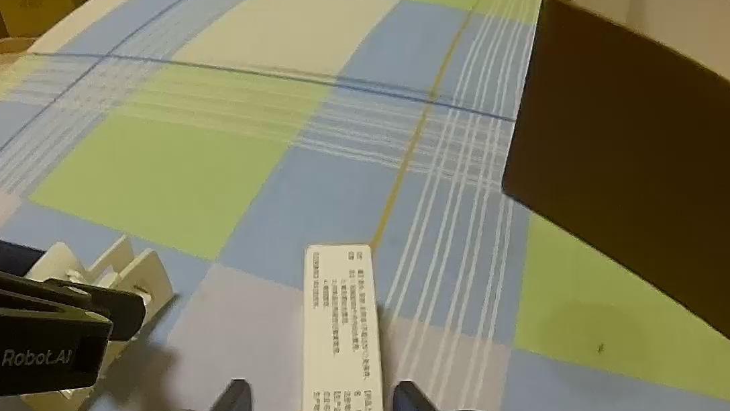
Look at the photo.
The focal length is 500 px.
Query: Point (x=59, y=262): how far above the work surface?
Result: Point (x=59, y=262) is 4.6 cm above the work surface.
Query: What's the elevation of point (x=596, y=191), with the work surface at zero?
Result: Point (x=596, y=191) is 3.3 cm above the work surface.
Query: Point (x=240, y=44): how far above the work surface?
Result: Relative to the work surface, the height of point (x=240, y=44) is 0.0 cm.
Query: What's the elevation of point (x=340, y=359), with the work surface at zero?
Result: Measured up from the work surface, point (x=340, y=359) is at 5.5 cm.
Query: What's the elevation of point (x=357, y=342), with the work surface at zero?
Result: Relative to the work surface, the height of point (x=357, y=342) is 5.4 cm.
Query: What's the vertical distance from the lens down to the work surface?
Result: The lens's height over the work surface is 18.9 cm.
